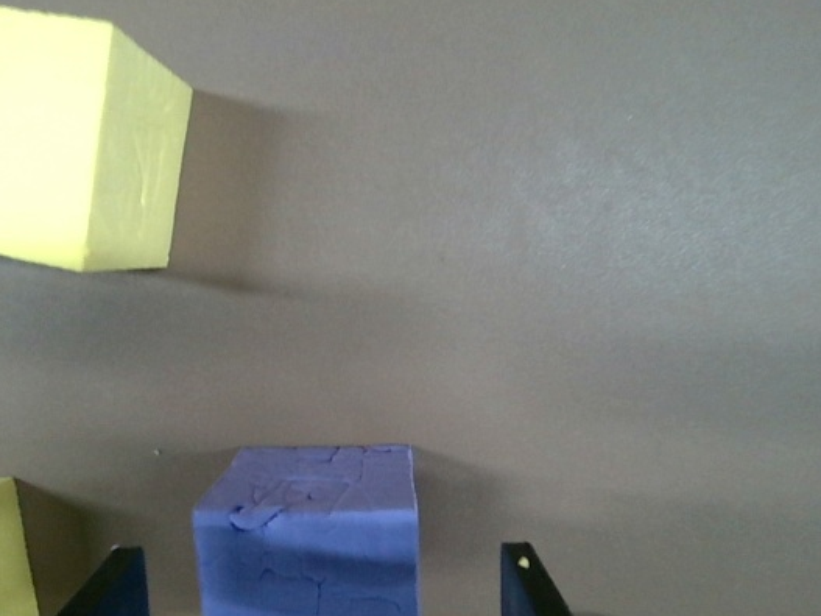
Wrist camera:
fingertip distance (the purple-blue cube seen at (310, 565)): 0.6 cm.
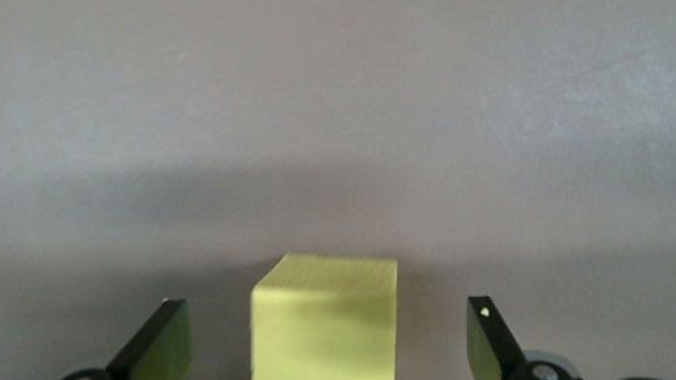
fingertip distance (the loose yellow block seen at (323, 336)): 3.7 cm.
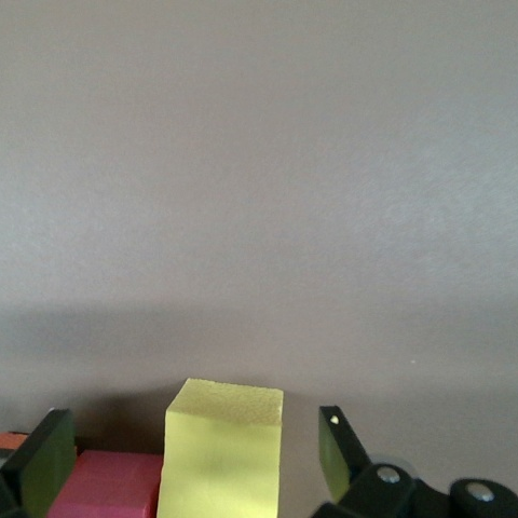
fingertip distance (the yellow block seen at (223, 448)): 4.5 cm.
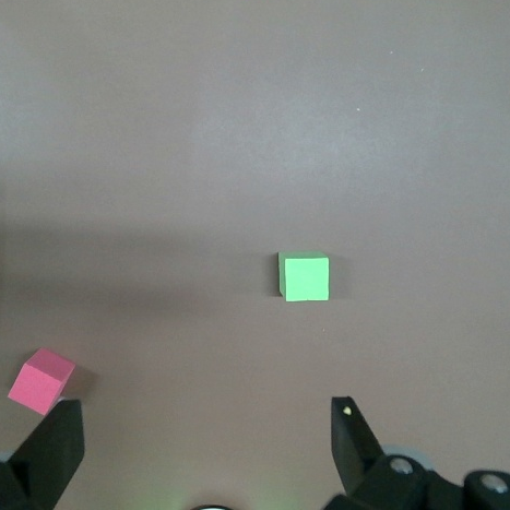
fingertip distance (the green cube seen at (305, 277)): 42.3 cm.
